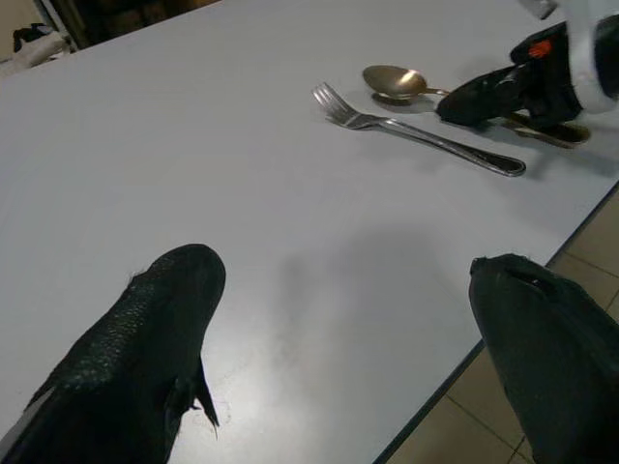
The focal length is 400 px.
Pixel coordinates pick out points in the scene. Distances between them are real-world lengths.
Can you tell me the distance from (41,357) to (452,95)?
0.347 m

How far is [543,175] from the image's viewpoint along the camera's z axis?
0.288 m

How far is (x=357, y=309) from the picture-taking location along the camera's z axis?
22.4 cm

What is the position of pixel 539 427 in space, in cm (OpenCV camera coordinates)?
(4.2, 3.7, 7.5)

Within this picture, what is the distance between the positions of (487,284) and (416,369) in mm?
123

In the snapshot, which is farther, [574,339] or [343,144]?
[343,144]

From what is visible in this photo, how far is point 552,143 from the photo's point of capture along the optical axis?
1.025 ft

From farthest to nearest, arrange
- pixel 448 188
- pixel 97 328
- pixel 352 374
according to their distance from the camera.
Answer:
pixel 448 188 → pixel 352 374 → pixel 97 328

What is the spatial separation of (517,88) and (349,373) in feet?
0.761

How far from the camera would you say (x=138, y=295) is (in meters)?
0.071

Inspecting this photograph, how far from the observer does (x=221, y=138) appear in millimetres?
349

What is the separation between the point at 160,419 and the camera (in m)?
0.068

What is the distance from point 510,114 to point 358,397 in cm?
24.5

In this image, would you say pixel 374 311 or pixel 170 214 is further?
pixel 170 214

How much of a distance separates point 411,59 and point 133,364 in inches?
17.24

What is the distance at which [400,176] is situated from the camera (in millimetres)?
295

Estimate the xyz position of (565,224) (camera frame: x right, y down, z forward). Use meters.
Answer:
(0.163, -0.004, 0.258)

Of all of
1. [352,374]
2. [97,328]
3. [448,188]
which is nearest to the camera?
[97,328]

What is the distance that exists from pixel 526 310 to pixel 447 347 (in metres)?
0.141

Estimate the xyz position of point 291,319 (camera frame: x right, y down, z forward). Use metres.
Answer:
(-0.013, 0.049, 0.222)

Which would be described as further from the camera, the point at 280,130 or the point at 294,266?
the point at 280,130

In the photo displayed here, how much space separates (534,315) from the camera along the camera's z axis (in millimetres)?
75

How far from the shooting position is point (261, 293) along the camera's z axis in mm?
234
